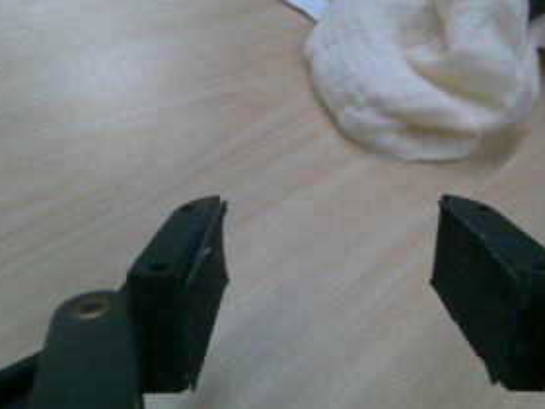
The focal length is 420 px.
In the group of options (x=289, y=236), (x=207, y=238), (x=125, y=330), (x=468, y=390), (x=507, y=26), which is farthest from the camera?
(x=507, y=26)

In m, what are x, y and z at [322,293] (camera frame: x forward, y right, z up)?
(0.155, 0.018, -0.032)

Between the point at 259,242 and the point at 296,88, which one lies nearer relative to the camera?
the point at 259,242

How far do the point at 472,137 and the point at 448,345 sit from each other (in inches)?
4.42

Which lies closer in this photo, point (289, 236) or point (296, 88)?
point (289, 236)

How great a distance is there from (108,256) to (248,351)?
61mm

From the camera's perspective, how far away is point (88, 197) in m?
0.168

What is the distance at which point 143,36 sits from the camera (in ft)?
0.783

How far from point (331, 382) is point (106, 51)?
0.197 meters

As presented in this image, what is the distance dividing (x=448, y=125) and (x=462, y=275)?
5.21 inches

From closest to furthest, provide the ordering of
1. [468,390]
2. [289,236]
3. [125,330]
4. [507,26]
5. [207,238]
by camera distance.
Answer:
[125,330]
[207,238]
[468,390]
[289,236]
[507,26]

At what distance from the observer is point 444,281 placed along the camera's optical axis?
9.5 cm

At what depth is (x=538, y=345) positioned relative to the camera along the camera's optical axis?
7.0 cm

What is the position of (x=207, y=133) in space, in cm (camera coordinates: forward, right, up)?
(19.8, -3.0, 3.3)

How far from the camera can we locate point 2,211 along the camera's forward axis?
16.0 centimetres

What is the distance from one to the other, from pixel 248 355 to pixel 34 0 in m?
0.237

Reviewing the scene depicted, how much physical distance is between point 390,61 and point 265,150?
0.079 metres

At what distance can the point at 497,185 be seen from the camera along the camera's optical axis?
20.2 centimetres

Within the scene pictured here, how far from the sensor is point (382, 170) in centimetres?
19.8

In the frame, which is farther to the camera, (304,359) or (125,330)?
(304,359)

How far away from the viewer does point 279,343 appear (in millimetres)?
142

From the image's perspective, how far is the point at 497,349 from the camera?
0.075 m

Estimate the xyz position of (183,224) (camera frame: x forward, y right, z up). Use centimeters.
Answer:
(8.9, -1.8, -0.4)
